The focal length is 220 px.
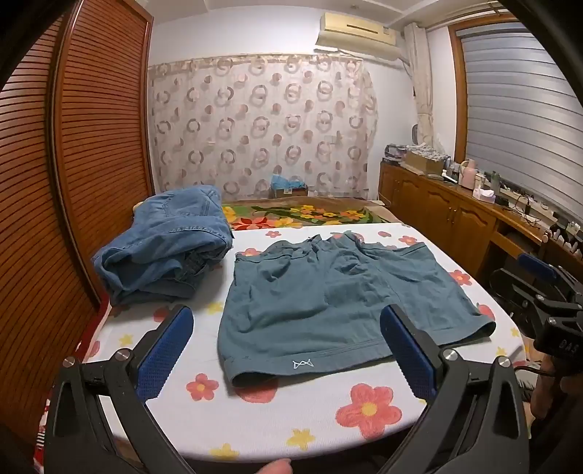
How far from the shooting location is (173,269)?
27.9 centimetres

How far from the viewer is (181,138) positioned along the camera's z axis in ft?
5.832

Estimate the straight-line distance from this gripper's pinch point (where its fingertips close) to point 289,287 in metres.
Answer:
0.202

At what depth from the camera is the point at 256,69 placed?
1571 mm

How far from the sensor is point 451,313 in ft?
0.855

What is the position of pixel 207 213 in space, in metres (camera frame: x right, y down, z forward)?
(-0.124, -0.053, 0.345)

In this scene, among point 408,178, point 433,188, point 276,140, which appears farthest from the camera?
point 276,140

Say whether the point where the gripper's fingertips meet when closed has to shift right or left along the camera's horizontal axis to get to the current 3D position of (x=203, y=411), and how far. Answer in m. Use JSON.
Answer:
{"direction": "left", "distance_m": 0.081}

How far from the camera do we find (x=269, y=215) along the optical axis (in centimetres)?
129.3

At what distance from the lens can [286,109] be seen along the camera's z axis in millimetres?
1797

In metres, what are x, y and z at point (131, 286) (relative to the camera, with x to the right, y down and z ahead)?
(-0.214, 0.055, 0.257)

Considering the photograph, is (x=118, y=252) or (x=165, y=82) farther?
(x=165, y=82)

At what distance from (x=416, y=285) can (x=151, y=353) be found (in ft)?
1.218

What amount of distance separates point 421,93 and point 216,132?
2.010 meters

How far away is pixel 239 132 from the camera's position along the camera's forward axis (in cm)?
184.7

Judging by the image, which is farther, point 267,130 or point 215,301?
point 267,130

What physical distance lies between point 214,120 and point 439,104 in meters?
2.132

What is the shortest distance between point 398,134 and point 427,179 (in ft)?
2.767

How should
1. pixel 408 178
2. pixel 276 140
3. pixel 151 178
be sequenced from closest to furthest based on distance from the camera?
pixel 151 178, pixel 408 178, pixel 276 140

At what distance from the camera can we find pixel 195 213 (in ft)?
1.083

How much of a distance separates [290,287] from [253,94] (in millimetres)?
1997

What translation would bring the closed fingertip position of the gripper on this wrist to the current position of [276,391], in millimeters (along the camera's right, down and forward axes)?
(-9, 112, 64)

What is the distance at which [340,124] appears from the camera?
6.177 ft

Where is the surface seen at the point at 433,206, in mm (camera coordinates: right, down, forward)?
(1131, -307, 1441)

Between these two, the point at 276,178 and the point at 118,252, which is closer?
the point at 118,252

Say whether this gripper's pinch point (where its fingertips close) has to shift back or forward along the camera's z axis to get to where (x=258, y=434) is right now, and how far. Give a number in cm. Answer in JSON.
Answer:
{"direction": "forward", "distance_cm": 2.0}

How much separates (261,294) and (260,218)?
0.974 m
